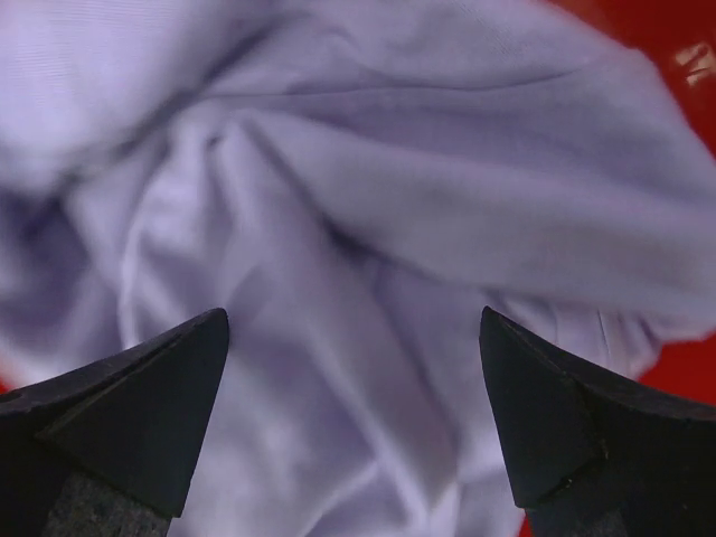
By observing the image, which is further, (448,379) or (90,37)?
(448,379)

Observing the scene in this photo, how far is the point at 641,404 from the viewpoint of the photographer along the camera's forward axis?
0.071m

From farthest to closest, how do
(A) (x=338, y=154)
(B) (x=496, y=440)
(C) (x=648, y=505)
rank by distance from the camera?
1. (B) (x=496, y=440)
2. (A) (x=338, y=154)
3. (C) (x=648, y=505)

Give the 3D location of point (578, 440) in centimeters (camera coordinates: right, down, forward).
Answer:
(3.8, 3.1, 7.8)

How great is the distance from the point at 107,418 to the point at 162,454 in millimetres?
27

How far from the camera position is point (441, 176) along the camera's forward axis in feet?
0.441

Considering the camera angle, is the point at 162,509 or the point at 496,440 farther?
the point at 496,440

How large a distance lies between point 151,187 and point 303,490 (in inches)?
4.72

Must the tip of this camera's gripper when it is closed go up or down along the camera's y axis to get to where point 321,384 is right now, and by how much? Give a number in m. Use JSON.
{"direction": "down", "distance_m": 0.023}

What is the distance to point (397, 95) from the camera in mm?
138

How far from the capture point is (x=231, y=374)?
156mm

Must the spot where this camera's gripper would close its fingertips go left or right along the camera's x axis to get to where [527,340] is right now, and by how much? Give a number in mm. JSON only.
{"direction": "right", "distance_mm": 46}

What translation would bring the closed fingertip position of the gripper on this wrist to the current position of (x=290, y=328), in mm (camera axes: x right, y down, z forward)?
(-21, 3, 2)

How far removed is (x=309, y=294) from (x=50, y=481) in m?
0.088

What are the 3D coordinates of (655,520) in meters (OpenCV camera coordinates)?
(0.041, 0.036, 0.062)

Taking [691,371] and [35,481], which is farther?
[691,371]

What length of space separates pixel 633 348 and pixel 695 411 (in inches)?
4.01

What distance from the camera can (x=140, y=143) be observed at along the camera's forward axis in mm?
147

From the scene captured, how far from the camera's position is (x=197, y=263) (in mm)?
151

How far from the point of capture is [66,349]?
160 mm

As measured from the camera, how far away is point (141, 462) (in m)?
0.093

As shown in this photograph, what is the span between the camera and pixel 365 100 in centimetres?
13.9

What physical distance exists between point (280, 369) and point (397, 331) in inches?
1.72

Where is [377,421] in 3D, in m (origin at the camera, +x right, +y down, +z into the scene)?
(0.004, 0.054, 0.152)

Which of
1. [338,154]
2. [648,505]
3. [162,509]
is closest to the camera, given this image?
[648,505]

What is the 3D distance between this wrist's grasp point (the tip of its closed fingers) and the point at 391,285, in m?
0.020

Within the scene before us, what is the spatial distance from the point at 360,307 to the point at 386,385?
29 mm
